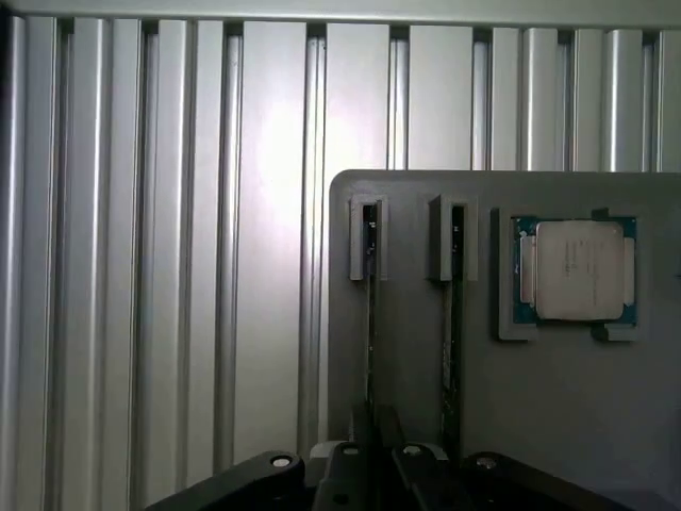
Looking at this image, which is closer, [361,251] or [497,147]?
[361,251]

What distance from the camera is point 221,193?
199 millimetres

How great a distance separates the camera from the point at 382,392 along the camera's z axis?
7.43 inches

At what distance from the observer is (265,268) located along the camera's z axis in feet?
0.649

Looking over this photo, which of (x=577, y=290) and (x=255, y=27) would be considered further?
(x=255, y=27)

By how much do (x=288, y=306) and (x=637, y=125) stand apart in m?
0.188

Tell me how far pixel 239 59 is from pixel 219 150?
0.046m

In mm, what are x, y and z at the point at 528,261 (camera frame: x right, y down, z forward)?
(80, 0, 177)

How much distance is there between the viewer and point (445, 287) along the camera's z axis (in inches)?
7.44

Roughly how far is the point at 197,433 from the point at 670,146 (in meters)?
0.263

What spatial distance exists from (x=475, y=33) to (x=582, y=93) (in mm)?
59

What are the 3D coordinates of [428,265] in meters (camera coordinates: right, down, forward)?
(0.040, 0.002, 0.190)

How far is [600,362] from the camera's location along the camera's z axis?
189 millimetres

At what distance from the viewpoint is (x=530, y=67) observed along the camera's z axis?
19.9 cm

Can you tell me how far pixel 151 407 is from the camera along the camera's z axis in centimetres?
19.7

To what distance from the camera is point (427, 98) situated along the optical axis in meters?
0.198

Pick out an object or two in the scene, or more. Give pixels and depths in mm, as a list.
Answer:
- slim green ram stick [369, 319]: 190 mm
- grey plastic holder [552, 425]: 189 mm
- square silver processor chip [576, 270]: 176 mm
